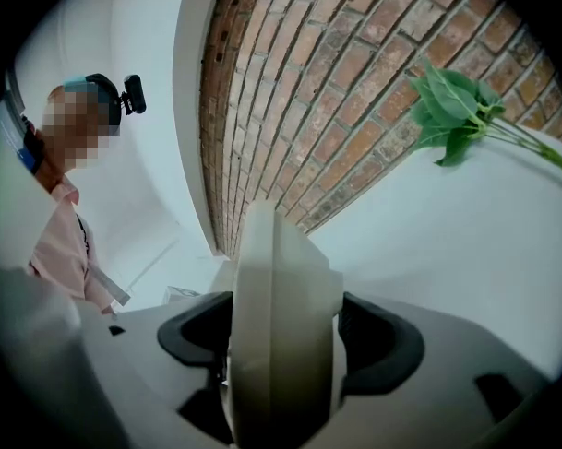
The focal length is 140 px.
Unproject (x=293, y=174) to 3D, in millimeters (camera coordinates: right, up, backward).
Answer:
(41, 161, -434)

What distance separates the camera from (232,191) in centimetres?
72.6

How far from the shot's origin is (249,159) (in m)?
0.50

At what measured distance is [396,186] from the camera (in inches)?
8.80

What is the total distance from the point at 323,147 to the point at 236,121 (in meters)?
0.32

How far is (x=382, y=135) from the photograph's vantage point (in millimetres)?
225

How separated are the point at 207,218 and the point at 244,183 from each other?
0.73 meters

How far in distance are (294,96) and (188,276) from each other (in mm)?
2411

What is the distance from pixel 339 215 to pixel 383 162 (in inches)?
7.76

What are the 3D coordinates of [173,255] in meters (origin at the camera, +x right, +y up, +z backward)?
(-1.740, -0.505, -1.903)

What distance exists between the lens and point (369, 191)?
31.1cm

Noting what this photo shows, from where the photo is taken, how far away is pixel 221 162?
61.3 cm

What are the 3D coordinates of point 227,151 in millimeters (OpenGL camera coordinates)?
(-231, 313, -540)

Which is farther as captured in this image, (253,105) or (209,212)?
(209,212)

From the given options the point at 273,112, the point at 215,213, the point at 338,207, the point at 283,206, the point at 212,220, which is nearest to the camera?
the point at 273,112

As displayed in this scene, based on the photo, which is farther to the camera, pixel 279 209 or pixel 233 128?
pixel 279 209

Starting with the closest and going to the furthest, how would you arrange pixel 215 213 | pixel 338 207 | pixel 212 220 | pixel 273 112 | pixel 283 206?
pixel 273 112 < pixel 338 207 < pixel 283 206 < pixel 215 213 < pixel 212 220

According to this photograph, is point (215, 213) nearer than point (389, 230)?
No

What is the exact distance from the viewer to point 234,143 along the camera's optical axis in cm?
48.3

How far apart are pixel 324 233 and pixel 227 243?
1347mm

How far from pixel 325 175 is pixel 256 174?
284mm

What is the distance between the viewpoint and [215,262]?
2039mm

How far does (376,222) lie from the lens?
24.7 centimetres
